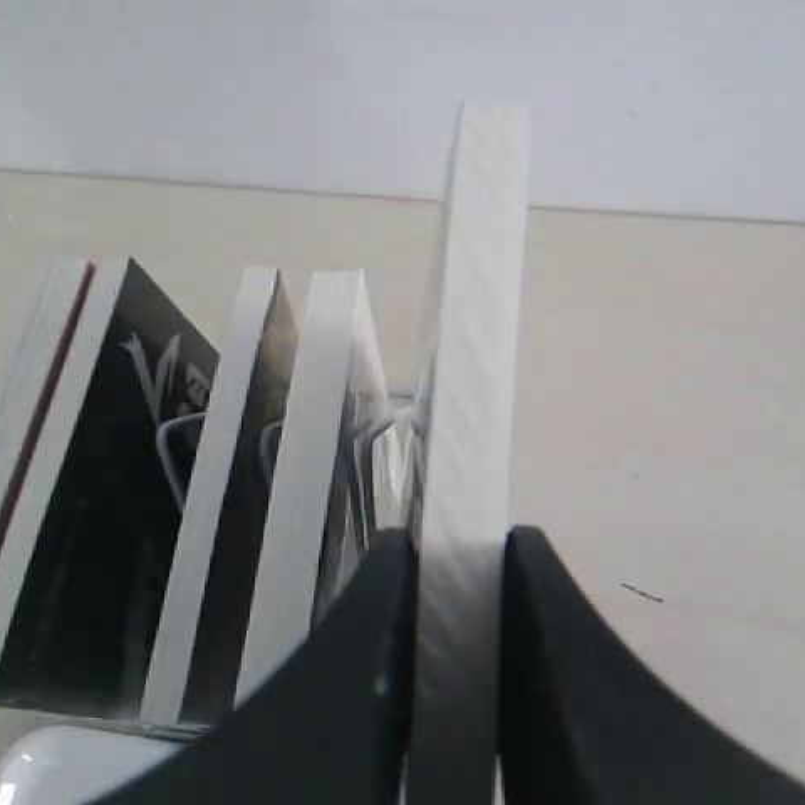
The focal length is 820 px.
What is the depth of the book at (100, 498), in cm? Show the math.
Real span ~ 14.4 cm
Edges: (41, 709), (160, 289)
Apparent span = sqrt((160 - 41)**2 + (709 - 289)**2) = 437 px
Depth = focal length * real span / apparent span = 820 * 14.4 / 437 = 27.0 cm
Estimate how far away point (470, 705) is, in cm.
10.2
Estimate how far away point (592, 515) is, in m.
0.45
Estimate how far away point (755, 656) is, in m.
0.41
